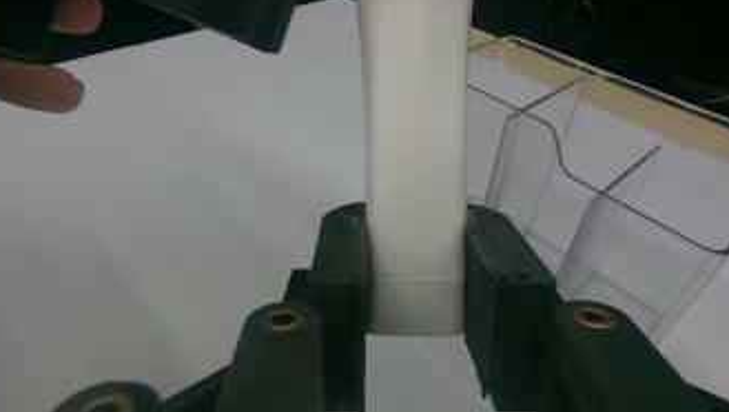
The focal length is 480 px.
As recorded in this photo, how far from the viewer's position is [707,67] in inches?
61.18

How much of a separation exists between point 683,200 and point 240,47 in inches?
15.09

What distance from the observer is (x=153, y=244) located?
0.845ft

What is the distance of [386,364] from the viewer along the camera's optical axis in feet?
0.687

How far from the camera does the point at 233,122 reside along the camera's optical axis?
353mm

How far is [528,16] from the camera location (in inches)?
63.65

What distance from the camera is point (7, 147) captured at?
1.041ft

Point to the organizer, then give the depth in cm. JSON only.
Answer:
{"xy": [610, 218], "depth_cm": 16.5}

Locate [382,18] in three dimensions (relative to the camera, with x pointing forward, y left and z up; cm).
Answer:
(7.9, -0.3, 3.1)

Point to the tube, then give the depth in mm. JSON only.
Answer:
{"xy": [417, 118], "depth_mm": 81}

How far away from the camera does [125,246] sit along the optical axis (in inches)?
10.03

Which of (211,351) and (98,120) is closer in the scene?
(211,351)

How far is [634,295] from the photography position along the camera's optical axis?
0.171m

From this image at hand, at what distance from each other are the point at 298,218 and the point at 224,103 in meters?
0.148

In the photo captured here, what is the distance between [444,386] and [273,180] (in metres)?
0.165

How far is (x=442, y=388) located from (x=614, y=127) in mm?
136

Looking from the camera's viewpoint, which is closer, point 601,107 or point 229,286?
point 601,107

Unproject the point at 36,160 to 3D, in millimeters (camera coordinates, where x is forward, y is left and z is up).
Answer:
(308, 209, 29)

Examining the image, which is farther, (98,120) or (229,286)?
(98,120)
